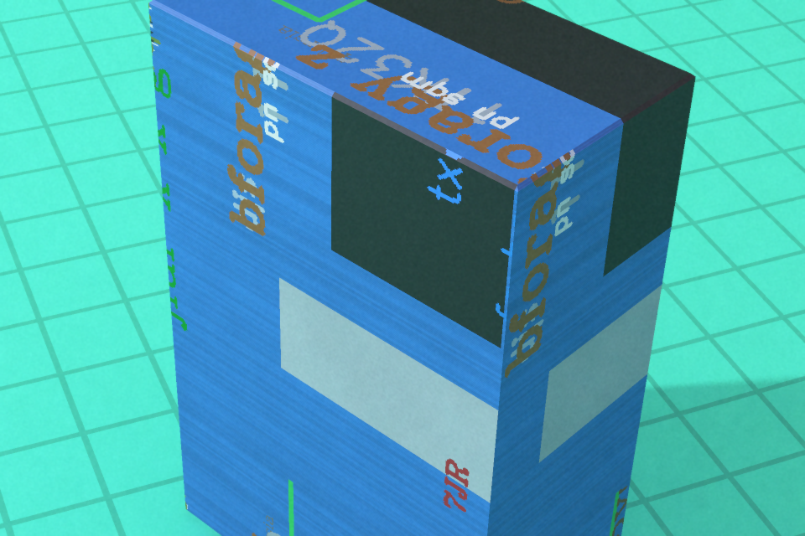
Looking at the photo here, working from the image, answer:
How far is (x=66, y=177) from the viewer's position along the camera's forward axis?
0.552 meters

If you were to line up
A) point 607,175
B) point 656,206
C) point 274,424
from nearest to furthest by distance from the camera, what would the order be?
point 607,175 → point 656,206 → point 274,424

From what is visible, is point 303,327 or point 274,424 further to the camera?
point 274,424

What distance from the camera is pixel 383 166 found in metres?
0.308

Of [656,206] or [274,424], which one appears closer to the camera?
[656,206]

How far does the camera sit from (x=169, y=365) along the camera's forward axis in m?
0.476

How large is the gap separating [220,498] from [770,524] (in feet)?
0.482

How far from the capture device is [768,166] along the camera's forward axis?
1.873 ft

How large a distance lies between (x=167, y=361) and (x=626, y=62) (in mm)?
205

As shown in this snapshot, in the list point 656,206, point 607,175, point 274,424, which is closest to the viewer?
point 607,175

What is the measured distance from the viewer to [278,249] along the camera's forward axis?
345 millimetres

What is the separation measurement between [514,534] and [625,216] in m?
0.076

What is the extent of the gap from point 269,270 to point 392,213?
0.048 metres

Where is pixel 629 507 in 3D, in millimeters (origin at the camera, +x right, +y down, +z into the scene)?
(61, 65, 435)

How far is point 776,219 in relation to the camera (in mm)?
545

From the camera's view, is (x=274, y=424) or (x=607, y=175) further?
(x=274, y=424)

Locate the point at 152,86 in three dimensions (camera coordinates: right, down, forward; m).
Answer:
(-0.094, -0.068, 0.601)

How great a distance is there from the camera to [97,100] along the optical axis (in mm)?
593

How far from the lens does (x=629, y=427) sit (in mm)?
373

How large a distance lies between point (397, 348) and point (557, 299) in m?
0.037

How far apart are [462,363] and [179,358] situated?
0.334 ft

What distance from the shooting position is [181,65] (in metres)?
0.339

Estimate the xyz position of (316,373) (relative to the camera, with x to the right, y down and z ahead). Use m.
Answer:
(-0.019, 0.023, 0.356)
